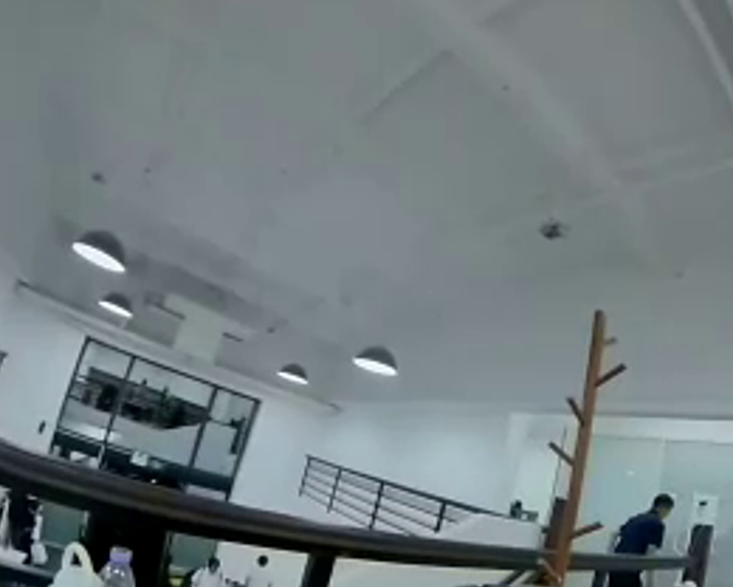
(1) Compare the depth of the surface at x=616, y=131 and the surface at x=190, y=134. Which is farther?
Options: the surface at x=616, y=131 | the surface at x=190, y=134
Solution: the surface at x=190, y=134
(2) How far off is the surface at x=441, y=105 from the surface at x=616, y=131?
Options: 61 cm | 262 cm | 126 cm | 546 cm
Solution: 126 cm
(3) Depth order question: does the surface at x=441, y=105 come after the surface at x=720, y=83 going away from the camera?
Options: Yes | No
Solution: Yes
